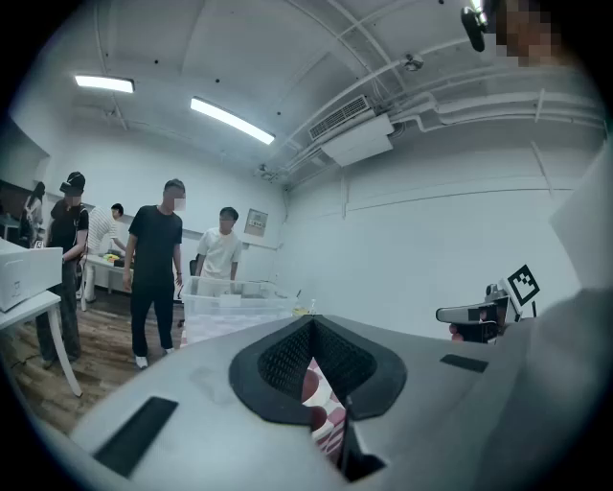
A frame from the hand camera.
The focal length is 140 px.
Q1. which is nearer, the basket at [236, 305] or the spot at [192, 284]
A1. basket at [236, 305]

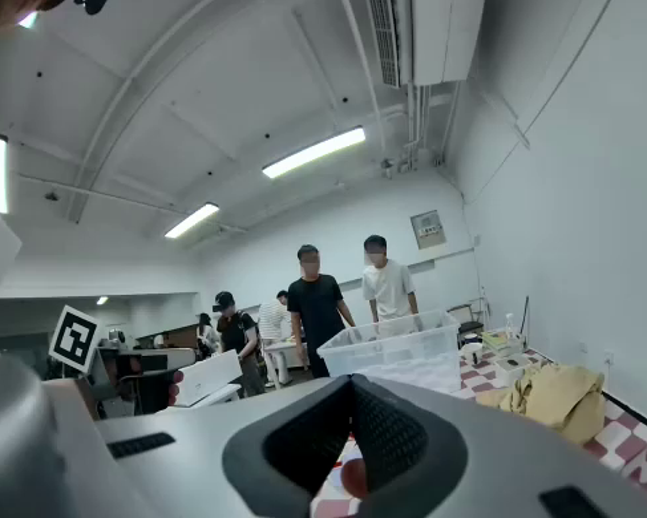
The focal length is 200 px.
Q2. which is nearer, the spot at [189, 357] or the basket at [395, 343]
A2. spot at [189, 357]

